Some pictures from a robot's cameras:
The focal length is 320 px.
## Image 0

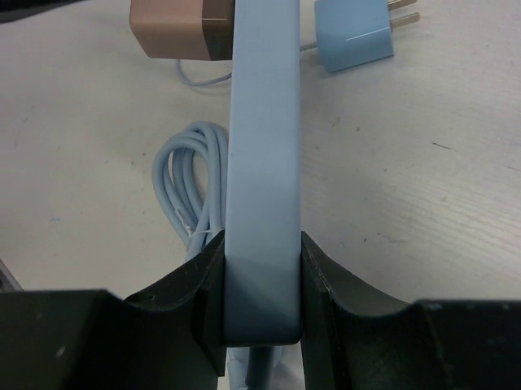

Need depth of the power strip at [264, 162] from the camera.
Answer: 116 millimetres
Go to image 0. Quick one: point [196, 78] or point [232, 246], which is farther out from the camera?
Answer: Point [196, 78]
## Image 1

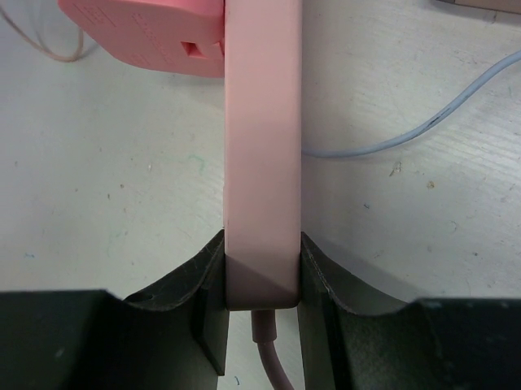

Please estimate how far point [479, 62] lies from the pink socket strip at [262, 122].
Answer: 87 millimetres
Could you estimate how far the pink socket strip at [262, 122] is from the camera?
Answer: 111 millimetres
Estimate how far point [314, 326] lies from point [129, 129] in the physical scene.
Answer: 176 millimetres
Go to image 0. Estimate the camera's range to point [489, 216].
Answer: 158 millimetres
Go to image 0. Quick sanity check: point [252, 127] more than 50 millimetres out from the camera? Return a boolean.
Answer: True
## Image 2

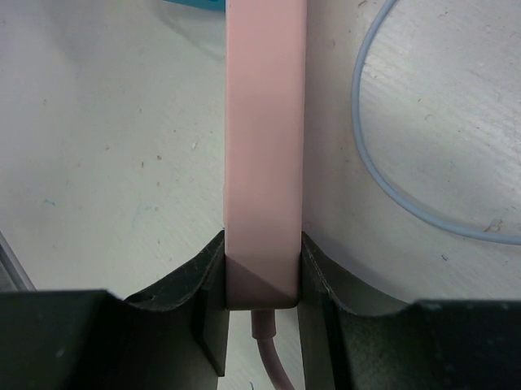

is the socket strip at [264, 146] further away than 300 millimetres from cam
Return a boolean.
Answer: False
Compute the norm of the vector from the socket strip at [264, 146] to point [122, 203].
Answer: 143 millimetres
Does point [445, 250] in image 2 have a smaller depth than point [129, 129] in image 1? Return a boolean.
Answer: True
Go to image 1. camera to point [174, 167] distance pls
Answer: 191 millimetres
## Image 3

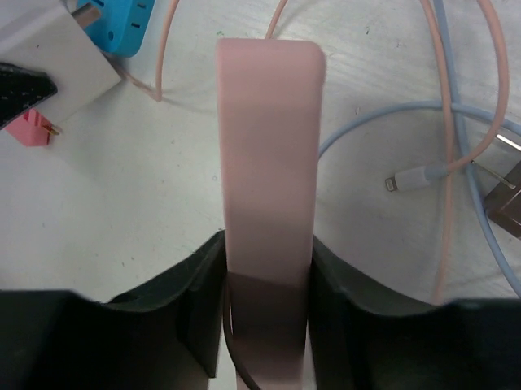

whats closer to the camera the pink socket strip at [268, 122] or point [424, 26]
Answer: The pink socket strip at [268, 122]
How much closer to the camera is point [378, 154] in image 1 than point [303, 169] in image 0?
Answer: 70 millimetres
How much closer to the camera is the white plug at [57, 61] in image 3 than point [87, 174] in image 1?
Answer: 37 millimetres
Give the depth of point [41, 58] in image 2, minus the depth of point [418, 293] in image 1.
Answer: 116 millimetres
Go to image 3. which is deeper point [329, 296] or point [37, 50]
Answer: Point [37, 50]
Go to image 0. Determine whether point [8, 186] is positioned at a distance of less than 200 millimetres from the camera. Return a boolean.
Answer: False
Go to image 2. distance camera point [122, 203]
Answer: 214 millimetres
